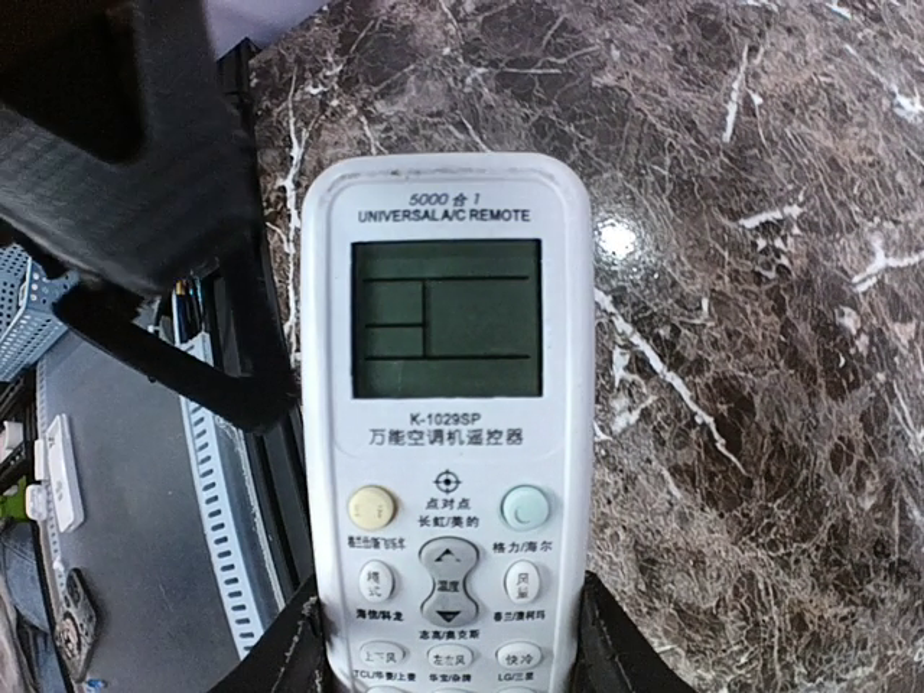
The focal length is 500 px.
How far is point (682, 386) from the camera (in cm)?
23.2
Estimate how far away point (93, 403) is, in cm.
45.2
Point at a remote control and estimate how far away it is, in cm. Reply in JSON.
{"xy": [448, 263], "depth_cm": 7.5}
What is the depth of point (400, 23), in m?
0.368
